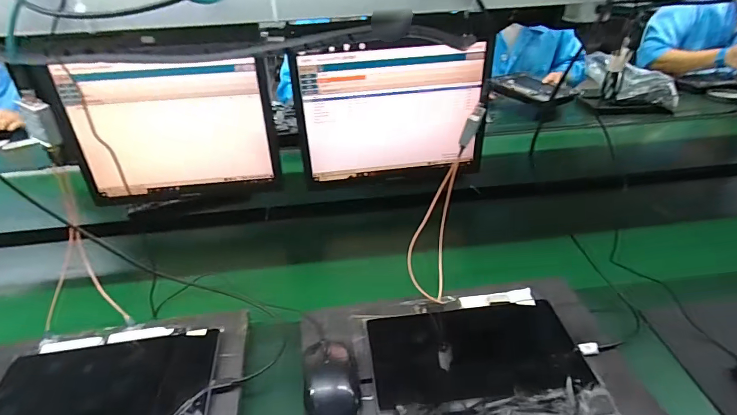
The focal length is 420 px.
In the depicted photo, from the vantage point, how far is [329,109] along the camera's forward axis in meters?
0.768

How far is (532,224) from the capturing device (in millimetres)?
1505

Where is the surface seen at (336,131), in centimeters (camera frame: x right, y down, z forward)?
(-6.0, -14.6, 79.3)

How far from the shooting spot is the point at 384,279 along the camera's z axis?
2.989ft

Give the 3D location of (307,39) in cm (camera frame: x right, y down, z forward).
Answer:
(-6.7, -18.7, 46.1)

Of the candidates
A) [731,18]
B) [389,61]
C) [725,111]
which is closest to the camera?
[389,61]

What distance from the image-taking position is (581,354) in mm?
506

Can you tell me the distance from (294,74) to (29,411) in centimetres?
57.5

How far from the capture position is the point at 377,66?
28.69 inches

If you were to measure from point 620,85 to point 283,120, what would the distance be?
102.7 cm

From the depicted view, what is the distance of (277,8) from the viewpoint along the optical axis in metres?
0.396

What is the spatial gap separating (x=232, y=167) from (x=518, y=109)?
1058mm

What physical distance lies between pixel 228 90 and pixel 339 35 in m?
0.357

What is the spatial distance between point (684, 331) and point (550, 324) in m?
0.192

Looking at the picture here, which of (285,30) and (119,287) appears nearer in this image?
(285,30)

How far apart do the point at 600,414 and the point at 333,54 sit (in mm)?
628

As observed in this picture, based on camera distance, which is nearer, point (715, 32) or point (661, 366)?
point (661, 366)

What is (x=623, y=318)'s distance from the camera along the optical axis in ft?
1.824

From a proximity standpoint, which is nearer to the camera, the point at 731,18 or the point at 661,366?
the point at 661,366

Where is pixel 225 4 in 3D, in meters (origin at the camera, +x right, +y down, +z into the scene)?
(-0.133, -0.189, 0.386)

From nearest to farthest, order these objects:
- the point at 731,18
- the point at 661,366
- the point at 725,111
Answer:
the point at 661,366 → the point at 725,111 → the point at 731,18

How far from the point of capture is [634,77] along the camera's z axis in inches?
47.62

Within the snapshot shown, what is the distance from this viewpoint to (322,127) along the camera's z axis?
785 mm
